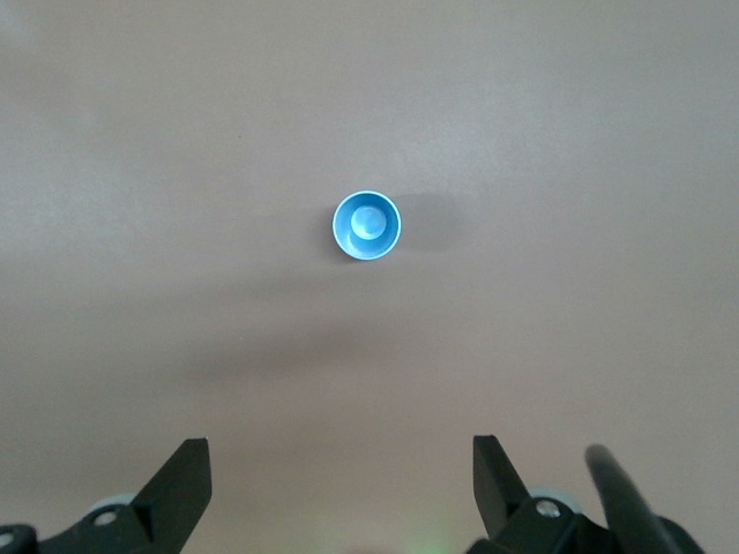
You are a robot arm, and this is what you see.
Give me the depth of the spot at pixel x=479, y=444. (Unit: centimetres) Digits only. 15.6
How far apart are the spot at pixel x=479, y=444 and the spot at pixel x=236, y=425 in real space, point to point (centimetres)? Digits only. 59.2
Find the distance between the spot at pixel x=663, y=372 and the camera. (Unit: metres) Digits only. 0.639
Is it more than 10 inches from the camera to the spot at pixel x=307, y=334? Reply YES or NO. YES
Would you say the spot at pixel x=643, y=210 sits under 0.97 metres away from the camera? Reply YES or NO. YES
